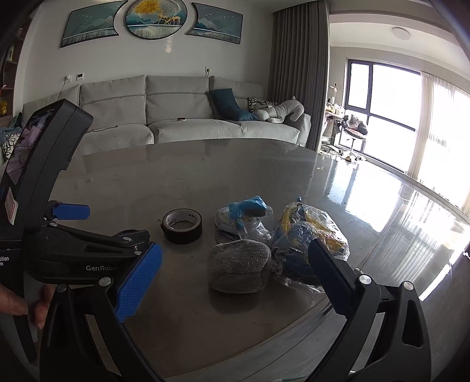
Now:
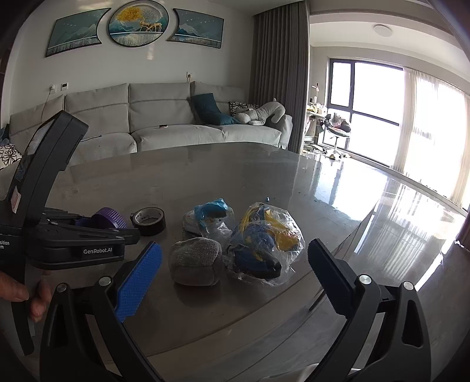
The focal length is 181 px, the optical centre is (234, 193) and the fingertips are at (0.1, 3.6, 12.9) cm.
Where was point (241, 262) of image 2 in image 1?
[292, 268]
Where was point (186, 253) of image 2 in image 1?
[232, 258]
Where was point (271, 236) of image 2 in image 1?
[318, 240]
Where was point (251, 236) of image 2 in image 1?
[298, 239]
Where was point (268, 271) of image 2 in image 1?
[316, 276]
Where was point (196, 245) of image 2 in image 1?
[243, 249]
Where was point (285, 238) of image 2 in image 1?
[334, 242]
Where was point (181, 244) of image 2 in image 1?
[223, 247]
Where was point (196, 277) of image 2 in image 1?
[241, 284]
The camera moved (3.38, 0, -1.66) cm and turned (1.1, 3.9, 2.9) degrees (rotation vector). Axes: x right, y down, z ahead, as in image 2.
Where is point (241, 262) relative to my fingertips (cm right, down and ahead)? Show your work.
Match in image 1: (292, 268)
Lens distortion: too large to triangulate
Depth by eye ≈ 14.9 cm
Right of the camera ≈ 0.6 cm
Down from the camera ≈ 6.0 cm
From the fingertips = (right, down, depth) - fingertips = (0.6, 6.0, 14.9) - (0.1, 3.6, 12.9) = (0.5, 2.4, 2.0) cm
Between the fingers? no
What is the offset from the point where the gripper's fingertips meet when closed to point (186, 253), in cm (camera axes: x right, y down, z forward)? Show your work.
Match in image 1: (232, 258)
Lens distortion: too large to triangulate
Depth by eye ≈ 14.5 cm
Right of the camera ≈ -4.2 cm
Down from the camera ≈ 5.2 cm
From the fingertips = (right, down, depth) - fingertips = (-4.2, 5.2, 14.5) - (0.1, 3.6, 12.9) = (-4.3, 1.6, 1.6) cm
Between the fingers? no
